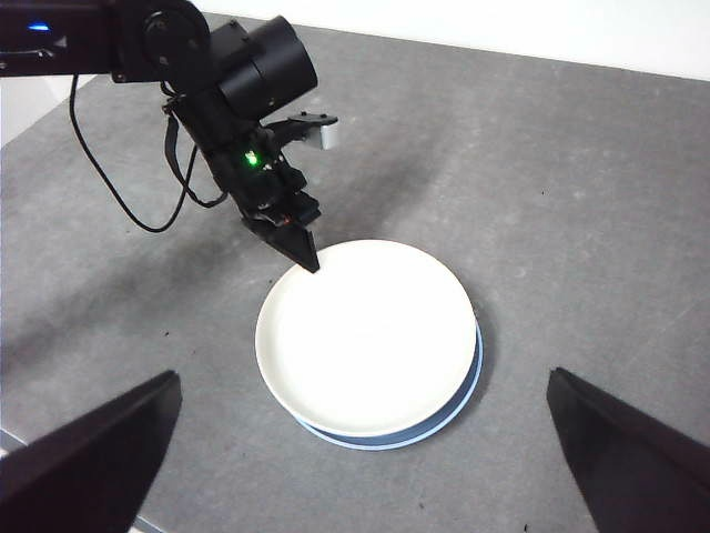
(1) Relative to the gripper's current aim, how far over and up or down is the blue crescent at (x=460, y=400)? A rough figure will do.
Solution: Move 0.09 m right and 0.20 m down.
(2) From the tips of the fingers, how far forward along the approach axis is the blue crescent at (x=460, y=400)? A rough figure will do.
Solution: The blue crescent at (x=460, y=400) is 0.27 m ahead.
